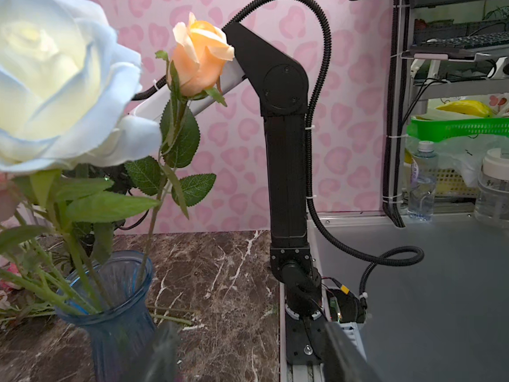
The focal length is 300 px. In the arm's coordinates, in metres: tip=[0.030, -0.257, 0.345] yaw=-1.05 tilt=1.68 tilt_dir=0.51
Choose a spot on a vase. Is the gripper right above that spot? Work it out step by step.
Vase: at (118, 328)
Going straight down, the gripper lands: below the image
Error right in the image: about -0.153 m
Error up in the image: about 0.164 m
Image right, in the arm's axes = (cos(yaw), sin(yaw)) = (cos(-1.05), sin(-1.05)) = (0.498, -0.867)
Image up, in the arm's axes = (-sin(yaw), cos(yaw)) = (0.867, 0.498)
Move = error right * image right + error up * image up = -0.153 * (0.498, -0.867) + 0.164 * (0.867, 0.498) = (0.066, 0.214) m
Target = tip + move = (0.030, -0.257) + (0.066, 0.214) = (0.096, -0.043) m
Length of the move = sqrt(0.066^2 + 0.214^2) = 0.224 m
Lined up (within 0.02 m)? 0.224 >= 0.02, so no
